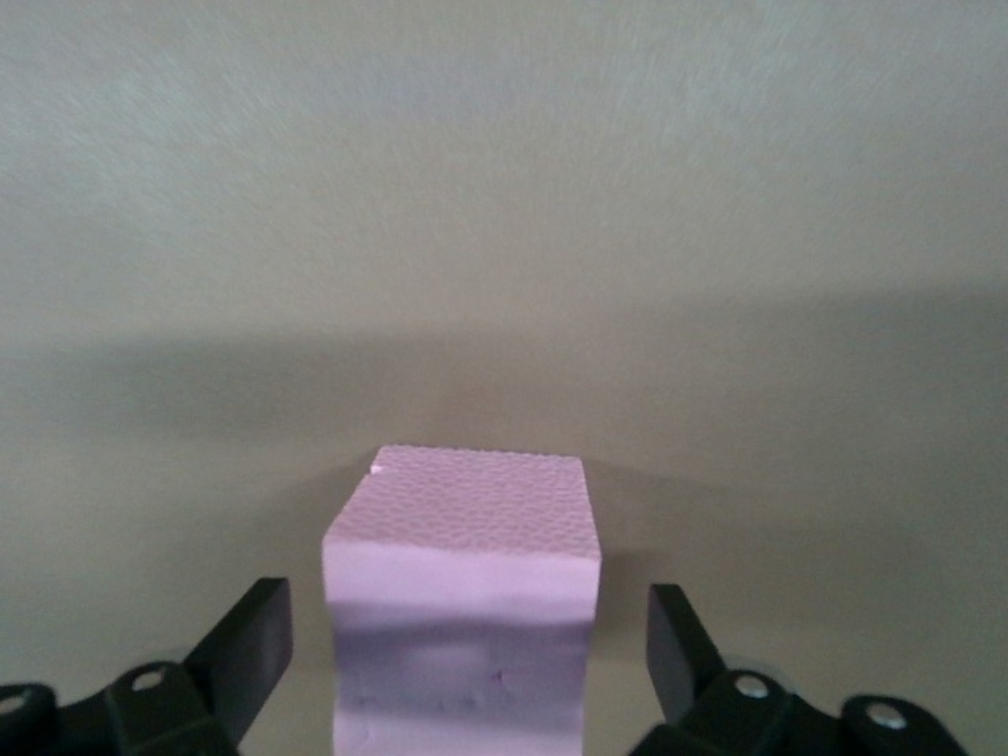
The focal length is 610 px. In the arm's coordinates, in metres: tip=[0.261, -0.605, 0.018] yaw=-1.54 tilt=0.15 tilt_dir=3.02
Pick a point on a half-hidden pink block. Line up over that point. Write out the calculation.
Half-hidden pink block: at (463, 559)
Spot straight below the gripper: (470, 615)
Offset right in the image ≈ 0.003 m
Offset up in the image ≈ 0.037 m
Image right, in the arm's axes = (cos(yaw), sin(yaw)) = (cos(-1.54), sin(-1.54)) = (0.031, -1.000)
Image up, in the arm's axes = (-sin(yaw), cos(yaw)) = (1.000, 0.031)
Move = offset right × image right + offset up × image up = 0.003 × (0.031, -1.000) + 0.037 × (1.000, 0.031) = (0.037, -0.002) m
Target = tip + move = (0.261, -0.605) + (0.037, -0.002) = (0.298, -0.607) m
Distance to move = √(0.037² + (-0.002)²) = 0.037 m
Lined up before the move (within 0.02 m)? 0.037 ≥ 0.02, so no
